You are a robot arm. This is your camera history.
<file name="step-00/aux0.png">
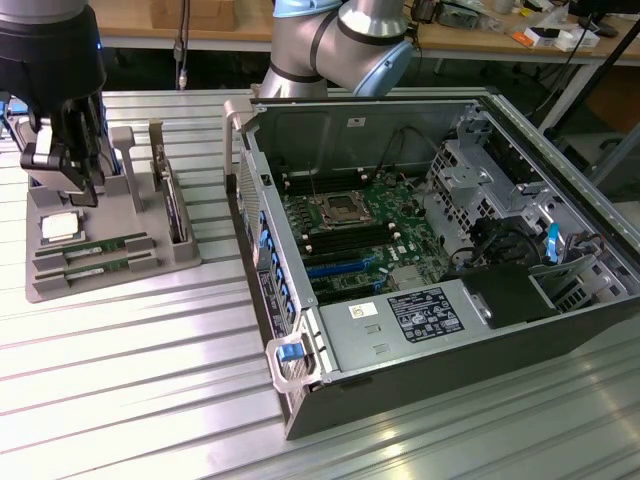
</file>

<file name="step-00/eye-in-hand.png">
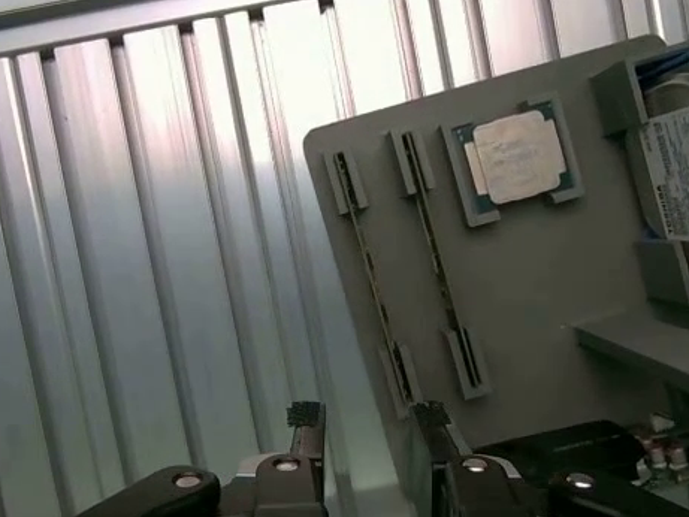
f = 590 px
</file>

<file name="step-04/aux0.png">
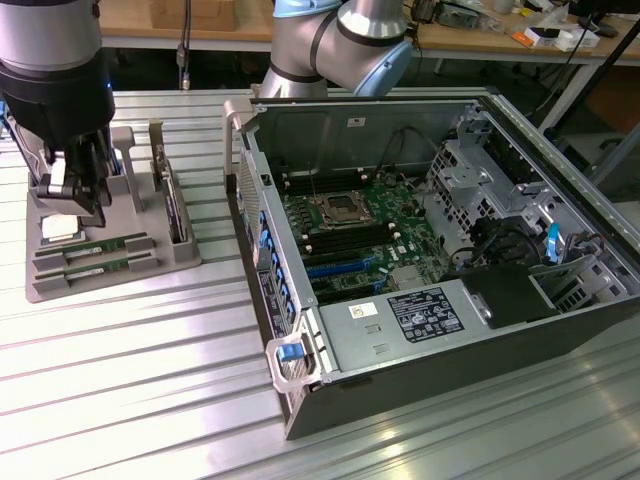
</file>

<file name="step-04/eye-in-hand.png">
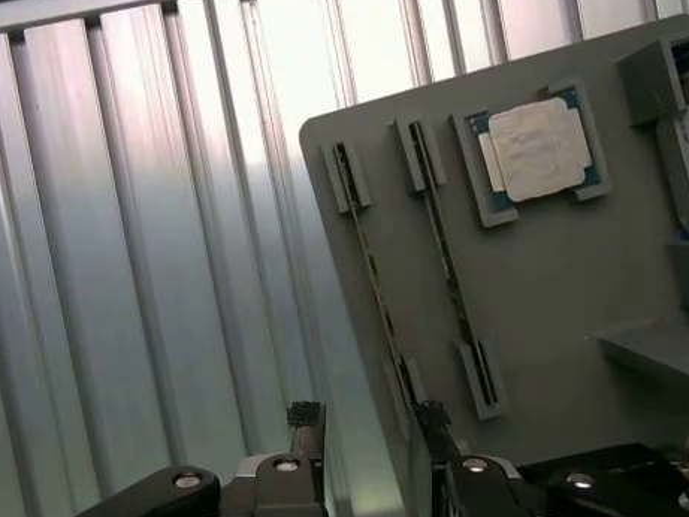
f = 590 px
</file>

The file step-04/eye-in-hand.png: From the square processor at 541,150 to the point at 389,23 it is 0.10 m.
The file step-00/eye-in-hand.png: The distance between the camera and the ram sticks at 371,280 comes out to 0.32 m.
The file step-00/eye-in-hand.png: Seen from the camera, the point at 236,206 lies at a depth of 0.33 m.
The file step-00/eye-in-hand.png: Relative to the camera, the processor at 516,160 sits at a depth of 0.31 m.
